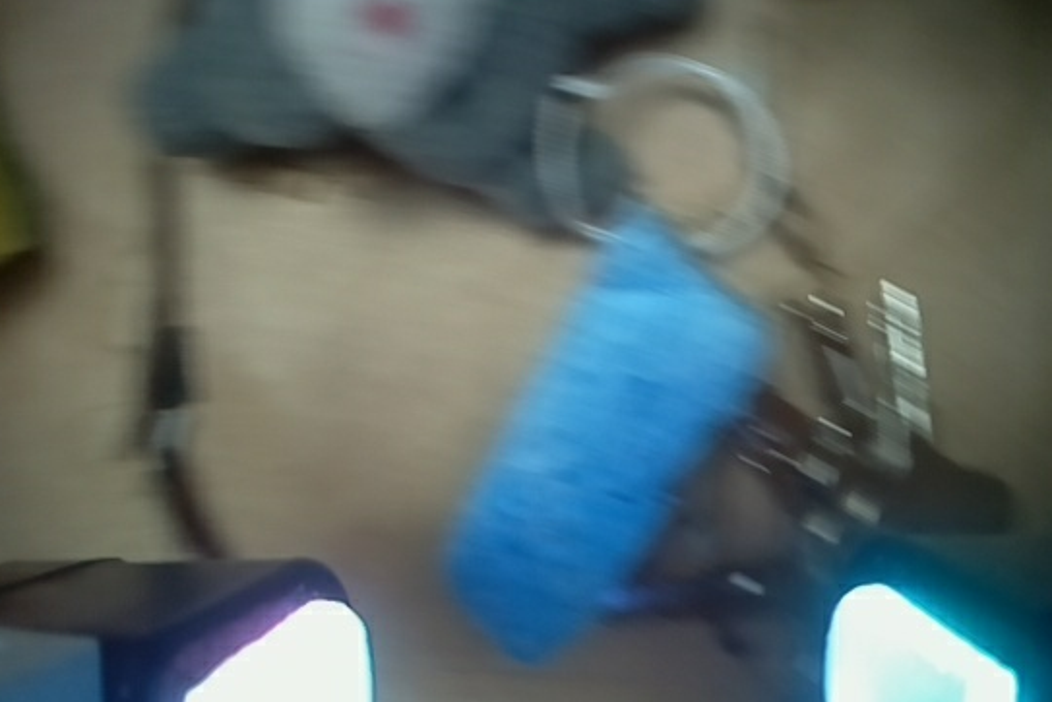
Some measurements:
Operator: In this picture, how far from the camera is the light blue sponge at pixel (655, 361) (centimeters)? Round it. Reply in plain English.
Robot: Looks like 9 centimetres.
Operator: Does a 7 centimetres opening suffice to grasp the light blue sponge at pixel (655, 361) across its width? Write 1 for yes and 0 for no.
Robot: 1
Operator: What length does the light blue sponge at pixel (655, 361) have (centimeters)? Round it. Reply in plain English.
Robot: 7 centimetres or so.
